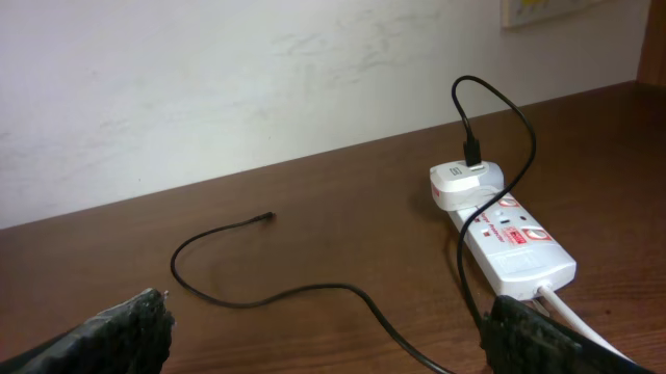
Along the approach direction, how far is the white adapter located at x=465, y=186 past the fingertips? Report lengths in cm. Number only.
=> 24
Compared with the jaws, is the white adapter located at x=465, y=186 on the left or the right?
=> right
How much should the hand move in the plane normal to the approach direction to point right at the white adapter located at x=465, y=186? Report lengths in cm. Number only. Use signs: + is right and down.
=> [14, 7]
